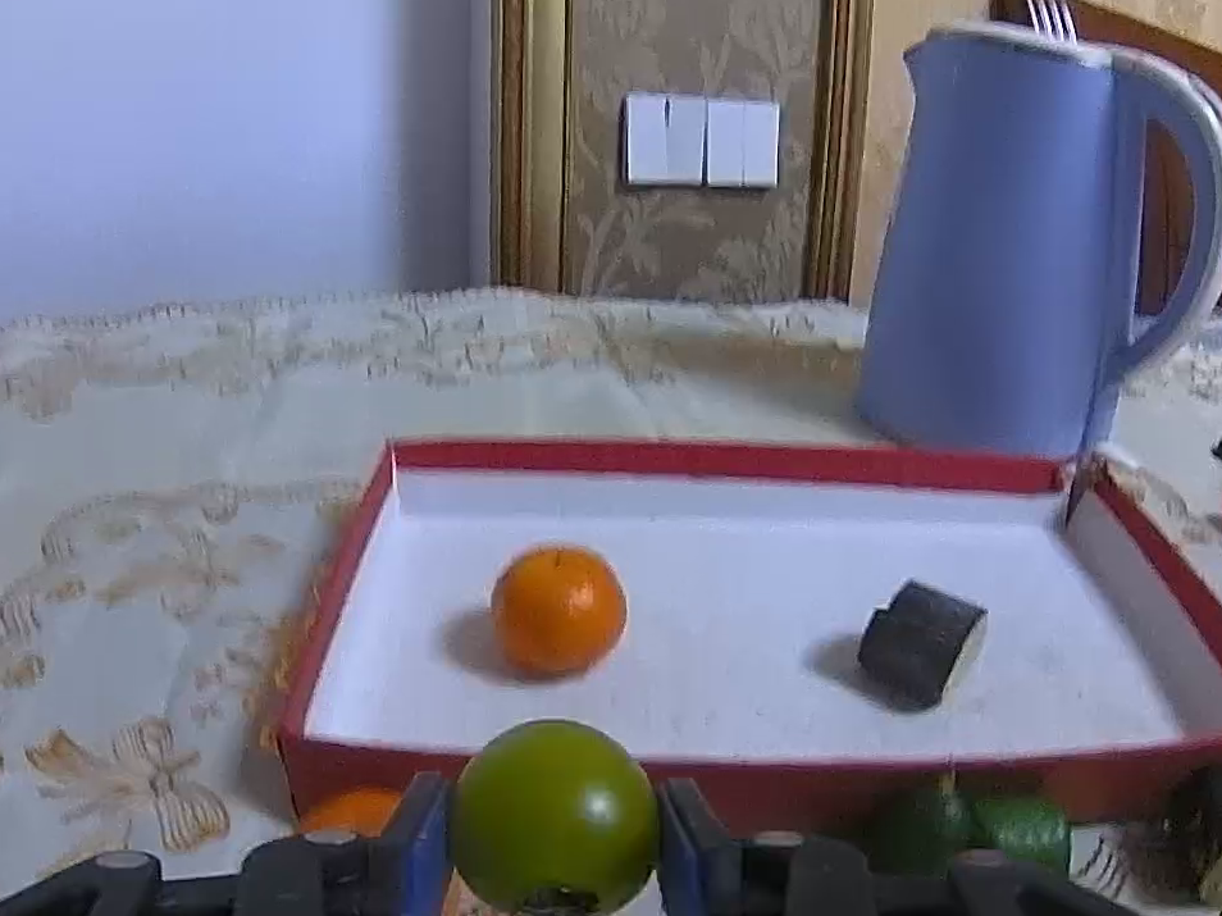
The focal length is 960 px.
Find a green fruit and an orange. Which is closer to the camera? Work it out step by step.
Green fruit: pixel (553, 814), depth ≈ 12.8 cm
Orange: pixel (560, 611), depth ≈ 29.6 cm
Depths: 12.8 < 29.6
Answer: green fruit
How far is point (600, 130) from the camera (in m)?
0.872
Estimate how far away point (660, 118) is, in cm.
87.5
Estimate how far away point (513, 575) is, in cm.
30.3
